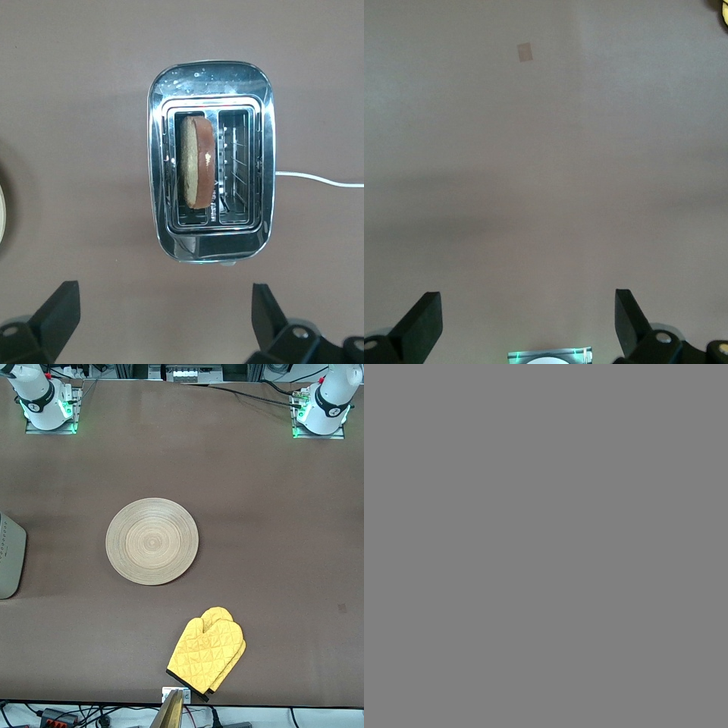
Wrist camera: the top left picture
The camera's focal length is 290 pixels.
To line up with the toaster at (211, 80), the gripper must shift right.
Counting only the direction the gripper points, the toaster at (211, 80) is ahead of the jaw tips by 19.2cm.
